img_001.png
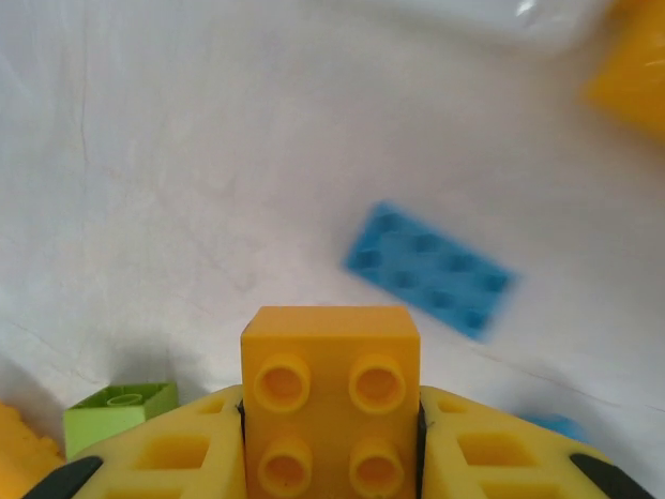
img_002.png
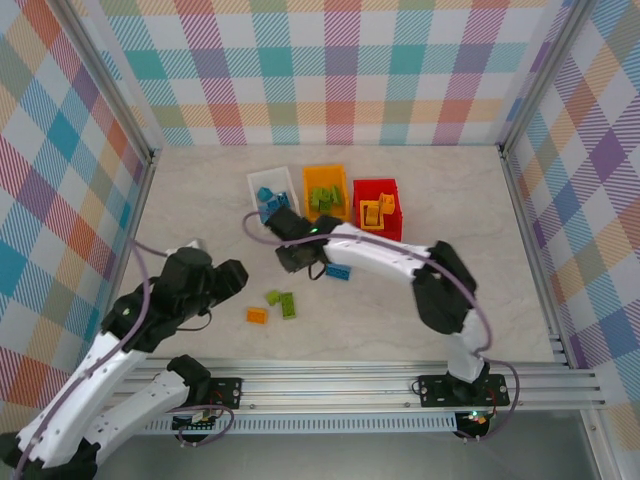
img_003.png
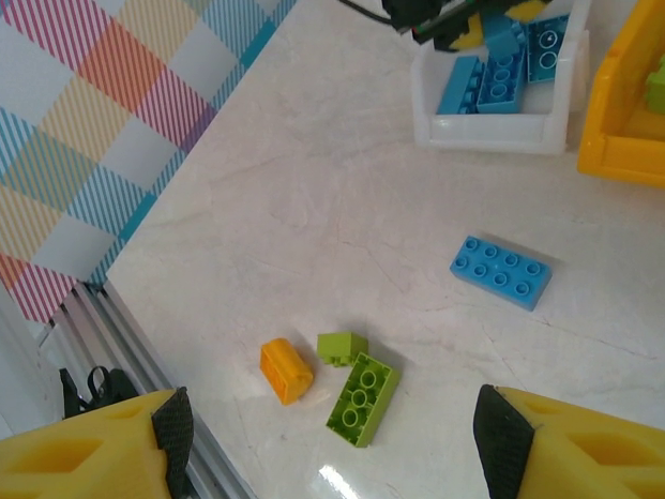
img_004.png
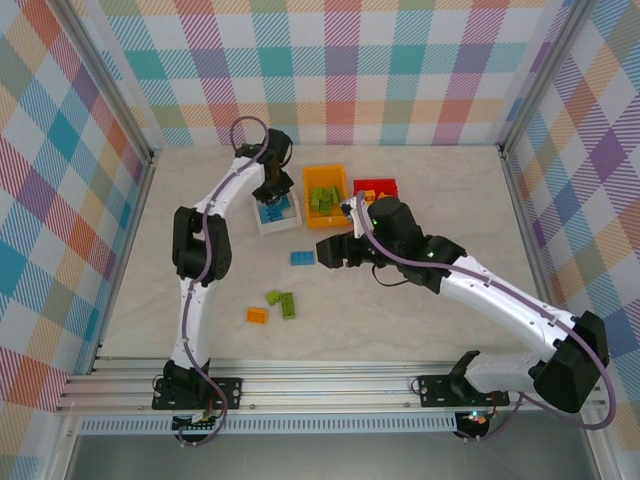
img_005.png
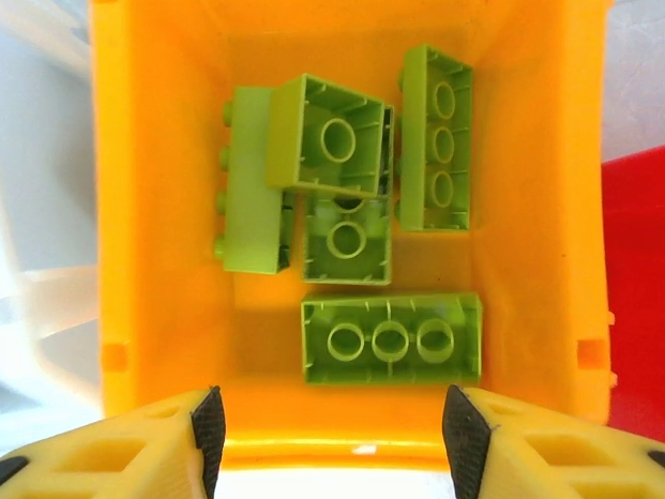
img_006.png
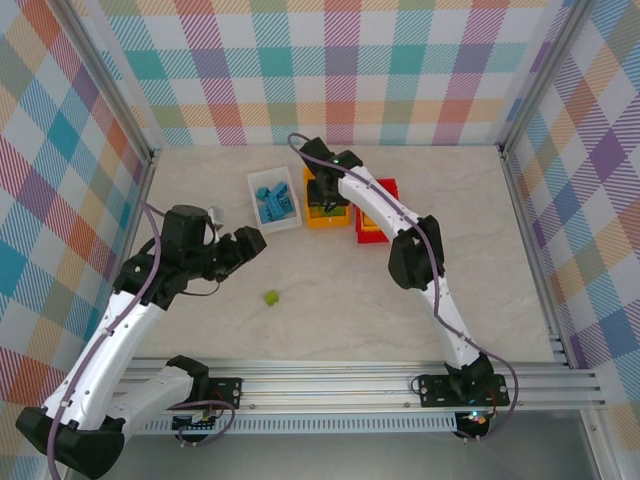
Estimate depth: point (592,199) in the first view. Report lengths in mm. Approximately 187 mm.
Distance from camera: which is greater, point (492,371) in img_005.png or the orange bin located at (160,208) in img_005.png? Point (492,371) in img_005.png, it's more distant.
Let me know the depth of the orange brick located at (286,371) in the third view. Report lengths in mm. Roughly 351 mm.
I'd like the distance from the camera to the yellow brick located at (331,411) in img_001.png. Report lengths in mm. Somewhere near 76 mm.
